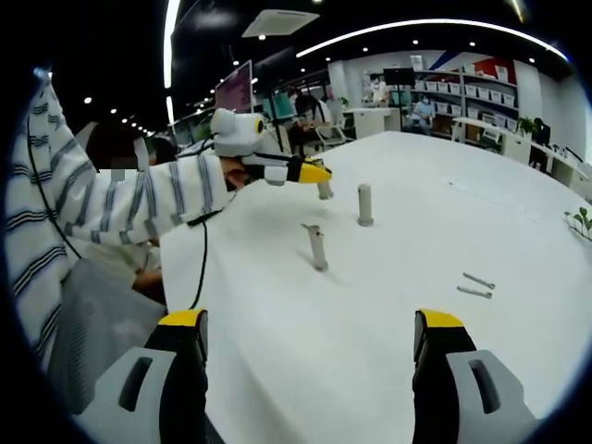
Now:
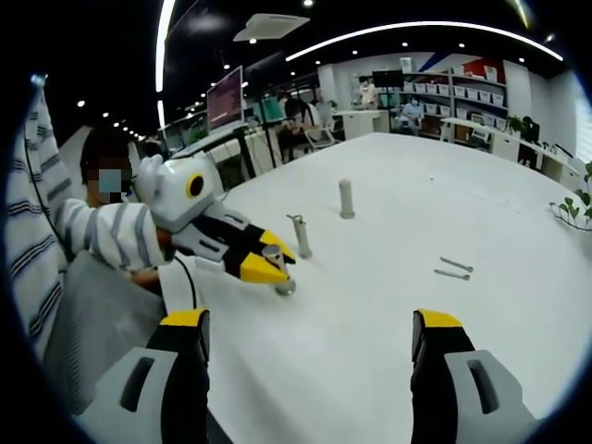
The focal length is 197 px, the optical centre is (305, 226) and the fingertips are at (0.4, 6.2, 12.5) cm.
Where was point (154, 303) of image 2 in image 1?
[156, 311]
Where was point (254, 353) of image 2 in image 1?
[259, 356]
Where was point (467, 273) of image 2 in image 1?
[489, 290]
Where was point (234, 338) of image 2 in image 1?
[239, 342]
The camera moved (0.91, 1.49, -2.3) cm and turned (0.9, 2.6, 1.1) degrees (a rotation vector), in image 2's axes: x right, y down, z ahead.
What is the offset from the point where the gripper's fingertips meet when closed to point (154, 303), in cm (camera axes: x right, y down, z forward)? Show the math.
Match in image 1: (156, 311)
Lens distortion: too large to triangulate
Estimated depth ≈ 22.0 cm
Right of the camera ≈ -23.4 cm
Down from the camera ≈ 12.0 cm
From the fingertips = (right, down, depth) − fingertips = (-23.4, 12.0, 22.0) − (0.4, 6.2, 12.5) = (-23.8, 5.8, 9.5) cm
If I closed now, would that point be between the fingertips? no
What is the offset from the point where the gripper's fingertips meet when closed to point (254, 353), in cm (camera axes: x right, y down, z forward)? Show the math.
Match in image 1: (259, 356)
Lens distortion: too large to triangulate
Estimated depth ≈ 16.4 cm
Right of the camera ≈ -5.1 cm
Down from the camera ≈ 12.9 cm
From the fingertips = (right, down, depth) − fingertips = (-5.1, 12.9, 16.4) − (0.4, 6.2, 12.5) = (-5.5, 6.7, 3.9) cm
If I closed now, would that point be between the fingertips? no
